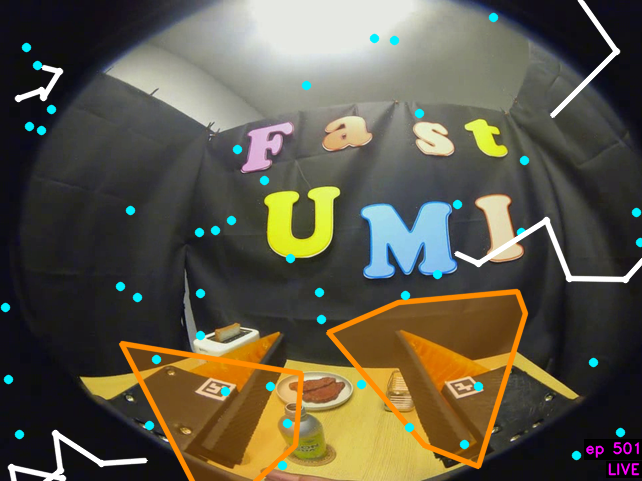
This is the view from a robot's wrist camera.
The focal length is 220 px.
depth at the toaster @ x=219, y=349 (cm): 44.5
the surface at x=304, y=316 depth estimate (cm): 75.3
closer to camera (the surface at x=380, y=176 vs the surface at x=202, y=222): surface at x=380, y=176
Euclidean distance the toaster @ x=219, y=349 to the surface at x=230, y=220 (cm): 68.1
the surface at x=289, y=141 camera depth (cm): 96.6
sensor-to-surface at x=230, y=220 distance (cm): 95.8
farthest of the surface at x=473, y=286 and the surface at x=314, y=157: surface at x=314, y=157
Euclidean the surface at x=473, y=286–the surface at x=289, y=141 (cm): 106.2
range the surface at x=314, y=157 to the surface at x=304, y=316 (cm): 75.0
